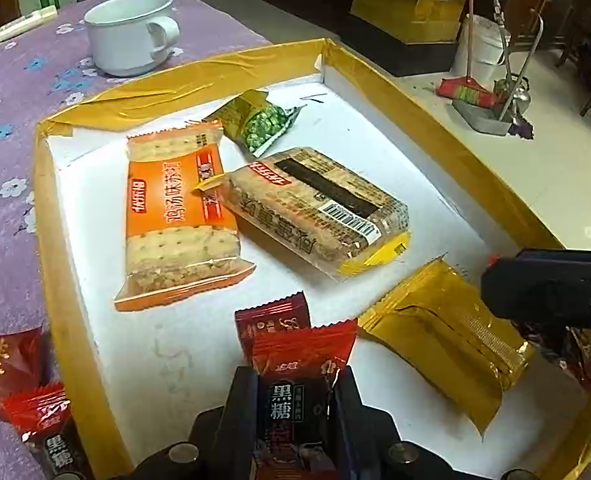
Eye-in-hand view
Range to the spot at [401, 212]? 206 millimetres
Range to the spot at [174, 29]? 292 millimetres
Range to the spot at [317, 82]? 320 millimetres
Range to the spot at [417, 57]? 1928 millimetres
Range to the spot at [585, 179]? 1709 millimetres
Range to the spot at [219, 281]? 190 millimetres
